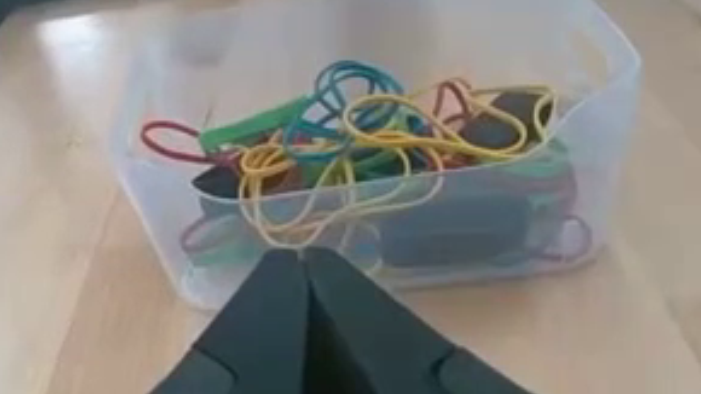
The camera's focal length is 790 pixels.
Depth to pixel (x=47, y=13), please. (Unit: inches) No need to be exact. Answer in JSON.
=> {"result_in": 28}
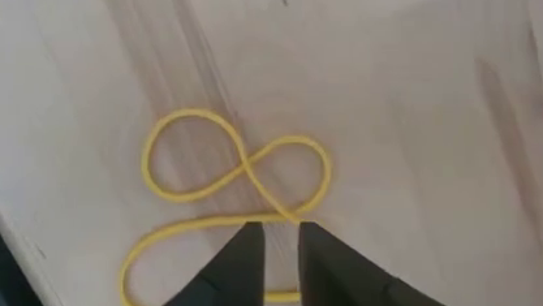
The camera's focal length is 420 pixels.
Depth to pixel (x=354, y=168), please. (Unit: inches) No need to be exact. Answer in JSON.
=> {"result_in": 5}
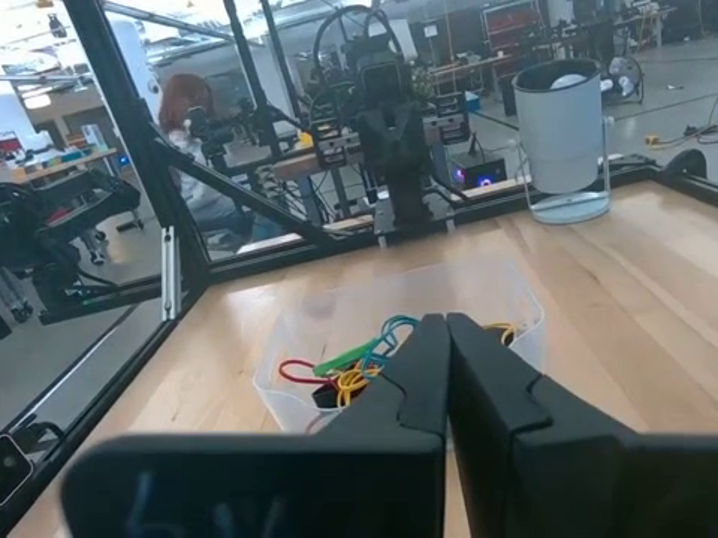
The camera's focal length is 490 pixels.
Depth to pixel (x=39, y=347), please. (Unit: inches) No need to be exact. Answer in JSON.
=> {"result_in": 126}
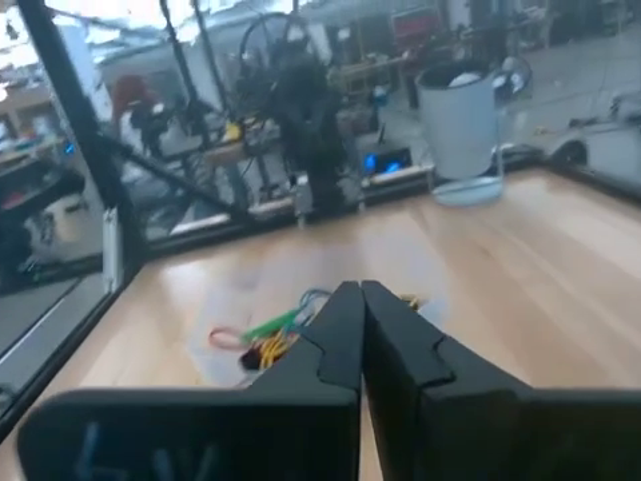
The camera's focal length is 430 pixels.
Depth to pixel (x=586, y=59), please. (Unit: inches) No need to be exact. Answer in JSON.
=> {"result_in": 131}
